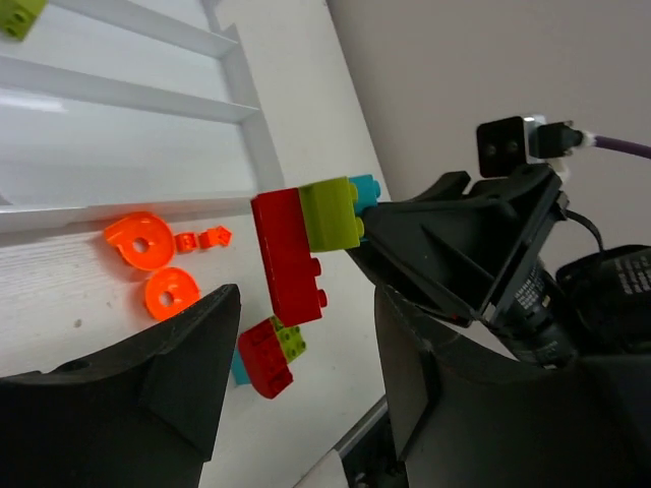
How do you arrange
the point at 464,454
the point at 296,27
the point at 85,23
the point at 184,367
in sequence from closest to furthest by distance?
the point at 464,454 → the point at 184,367 → the point at 85,23 → the point at 296,27

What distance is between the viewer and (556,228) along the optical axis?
647mm

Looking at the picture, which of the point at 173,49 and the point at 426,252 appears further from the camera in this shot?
the point at 173,49

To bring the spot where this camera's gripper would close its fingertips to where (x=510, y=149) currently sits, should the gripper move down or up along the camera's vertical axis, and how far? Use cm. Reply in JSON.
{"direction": "up", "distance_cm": 8.6}

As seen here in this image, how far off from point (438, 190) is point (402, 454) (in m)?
0.20

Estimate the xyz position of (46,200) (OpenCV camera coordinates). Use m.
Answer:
(-0.194, -0.034, 0.271)

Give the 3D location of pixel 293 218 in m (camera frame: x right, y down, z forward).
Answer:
(-0.016, -0.015, 0.187)

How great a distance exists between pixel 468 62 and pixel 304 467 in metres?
0.66

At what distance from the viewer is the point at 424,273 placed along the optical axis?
0.684 ft

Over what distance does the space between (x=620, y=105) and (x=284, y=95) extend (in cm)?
49.0

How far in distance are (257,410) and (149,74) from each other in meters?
0.33

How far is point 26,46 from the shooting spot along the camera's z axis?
28.8cm

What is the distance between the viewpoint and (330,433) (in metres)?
0.44

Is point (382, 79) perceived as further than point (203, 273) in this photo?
Yes

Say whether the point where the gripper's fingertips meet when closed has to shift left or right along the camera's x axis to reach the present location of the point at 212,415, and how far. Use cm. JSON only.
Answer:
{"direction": "left", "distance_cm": 2.7}

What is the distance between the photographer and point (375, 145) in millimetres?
785

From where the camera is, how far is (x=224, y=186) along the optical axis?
41.0cm

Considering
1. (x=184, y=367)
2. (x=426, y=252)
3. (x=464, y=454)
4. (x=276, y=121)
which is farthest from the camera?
(x=276, y=121)

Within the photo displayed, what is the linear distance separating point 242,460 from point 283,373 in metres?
0.08

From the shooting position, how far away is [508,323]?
0.851 ft

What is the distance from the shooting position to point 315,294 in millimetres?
190

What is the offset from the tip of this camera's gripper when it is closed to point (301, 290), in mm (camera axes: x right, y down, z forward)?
(-6, 3, 40)

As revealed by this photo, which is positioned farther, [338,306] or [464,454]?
[338,306]

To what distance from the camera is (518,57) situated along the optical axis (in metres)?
0.64

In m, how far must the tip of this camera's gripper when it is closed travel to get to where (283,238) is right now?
0.04

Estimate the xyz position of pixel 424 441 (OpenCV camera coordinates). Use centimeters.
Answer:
(2.0, 4.0, 8.2)

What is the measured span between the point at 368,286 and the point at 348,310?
7.3 centimetres
